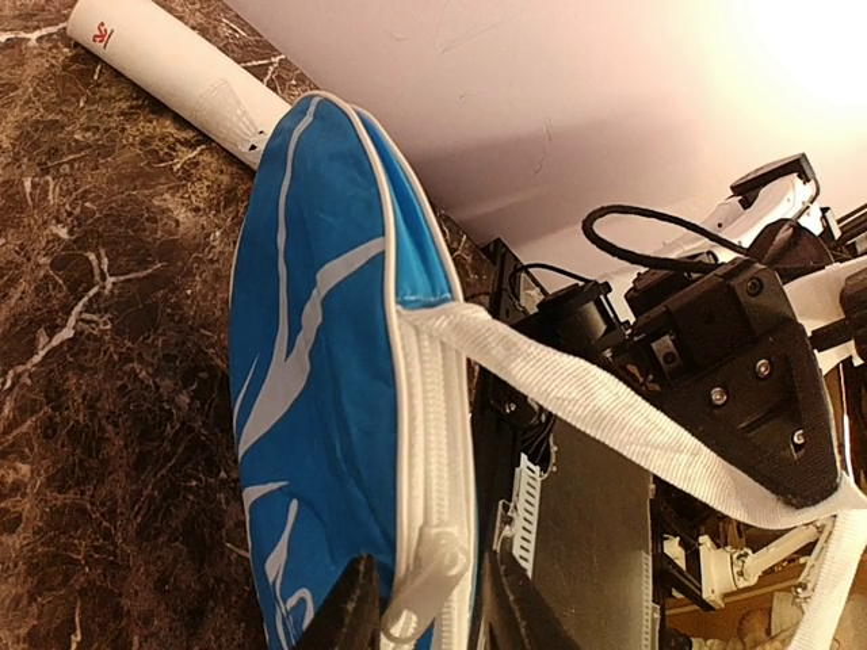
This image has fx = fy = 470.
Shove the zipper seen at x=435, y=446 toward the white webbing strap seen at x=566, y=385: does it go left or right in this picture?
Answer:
right
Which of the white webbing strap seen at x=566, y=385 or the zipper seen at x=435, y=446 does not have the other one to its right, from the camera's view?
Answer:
the white webbing strap
